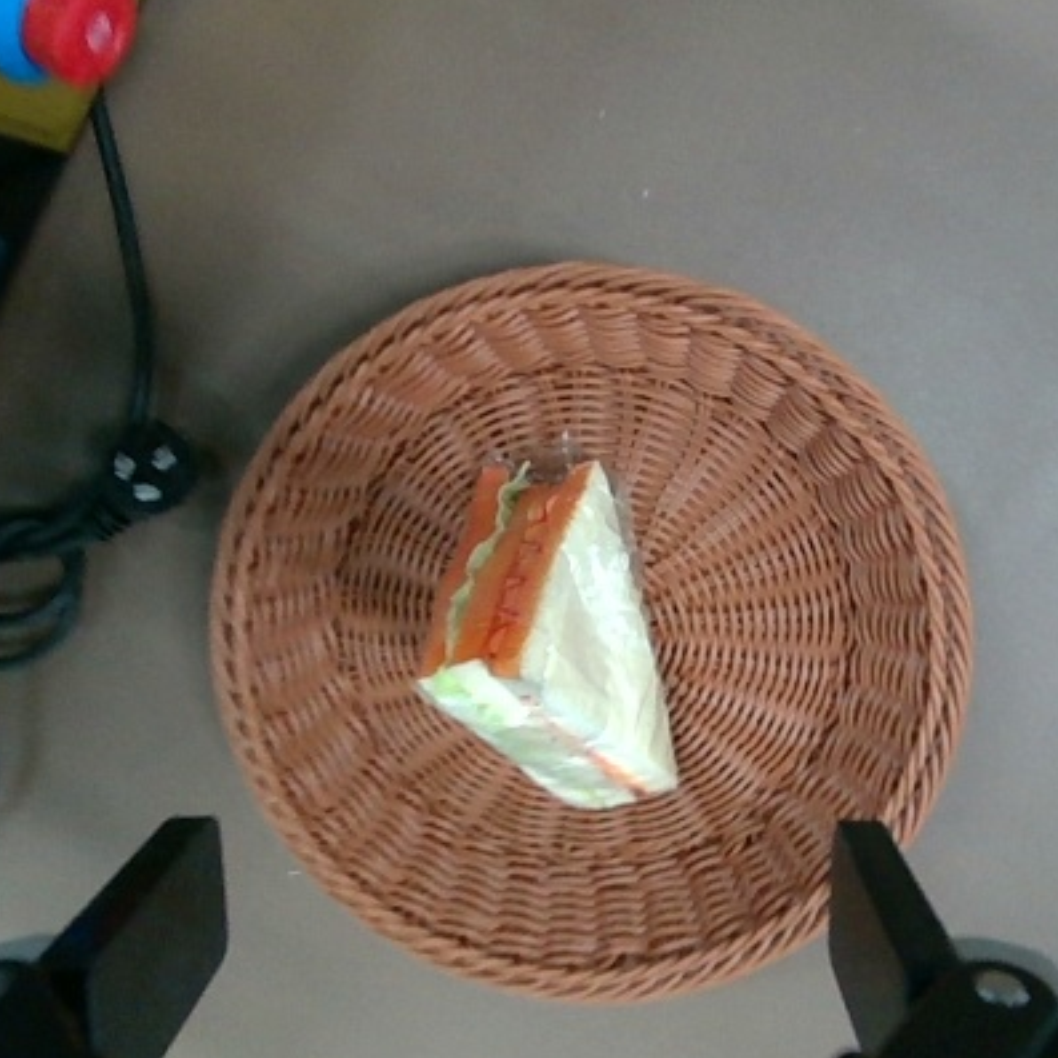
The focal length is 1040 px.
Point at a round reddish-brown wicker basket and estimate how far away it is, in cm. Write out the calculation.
Location: (819, 441)
Endpoints: (332, 894), (846, 365)
Span in pixels = sqrt((846 - 332)**2 + (894 - 365)**2) = 738 px
Real span ~ 29.0 cm
Depth = focal length * real span / span in pixels = 1040 * 29.0 / 738 = 40.9 cm
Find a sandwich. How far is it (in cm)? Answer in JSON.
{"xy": [555, 635], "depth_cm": 33.4}
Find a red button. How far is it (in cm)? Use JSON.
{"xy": [67, 17], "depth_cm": 34.2}
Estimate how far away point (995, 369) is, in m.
0.425
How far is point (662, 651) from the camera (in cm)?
43.1
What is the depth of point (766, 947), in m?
0.413
